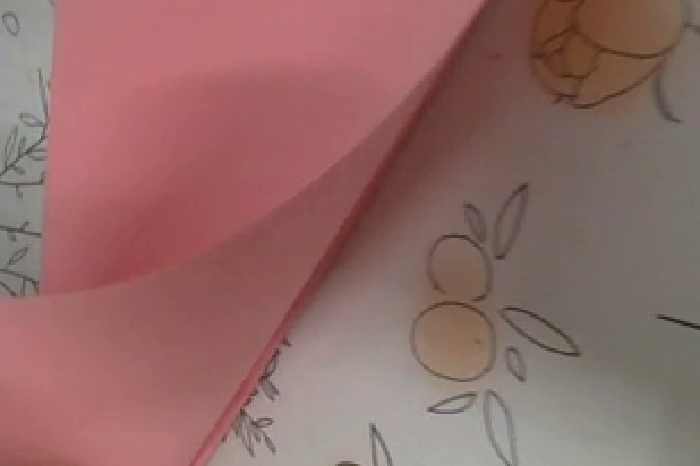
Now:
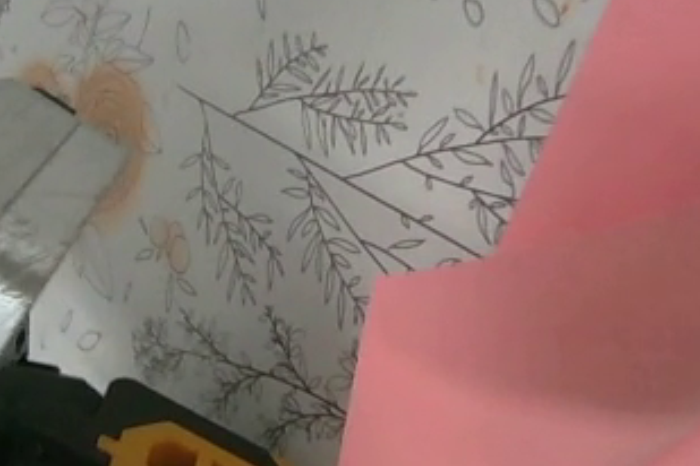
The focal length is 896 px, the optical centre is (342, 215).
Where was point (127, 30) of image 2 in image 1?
out of view
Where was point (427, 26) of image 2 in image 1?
out of view
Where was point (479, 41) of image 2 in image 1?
[21, 47]
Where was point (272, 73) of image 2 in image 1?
out of view
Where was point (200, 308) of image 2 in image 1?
out of view
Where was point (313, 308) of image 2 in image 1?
out of view
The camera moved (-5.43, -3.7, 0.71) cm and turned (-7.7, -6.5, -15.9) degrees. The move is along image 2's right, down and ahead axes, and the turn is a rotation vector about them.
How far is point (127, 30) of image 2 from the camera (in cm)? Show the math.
In image 1: out of view, so can't triangulate
Estimated depth ≈ 24.7 cm
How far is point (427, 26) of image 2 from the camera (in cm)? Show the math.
In image 1: out of view, so can't triangulate
Estimated depth ≈ 17.5 cm
